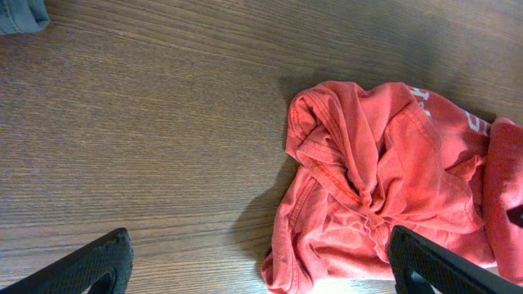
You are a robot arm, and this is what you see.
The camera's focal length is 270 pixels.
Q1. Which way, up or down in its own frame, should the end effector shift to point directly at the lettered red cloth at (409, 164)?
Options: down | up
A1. down

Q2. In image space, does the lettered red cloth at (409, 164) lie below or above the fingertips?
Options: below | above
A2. above

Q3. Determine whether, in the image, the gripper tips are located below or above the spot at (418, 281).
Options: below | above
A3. above

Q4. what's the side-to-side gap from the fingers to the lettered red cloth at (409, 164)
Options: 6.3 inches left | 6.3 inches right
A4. 6.3 inches right

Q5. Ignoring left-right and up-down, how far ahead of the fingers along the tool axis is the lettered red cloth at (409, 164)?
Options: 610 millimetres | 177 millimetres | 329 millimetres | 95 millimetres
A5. 177 millimetres

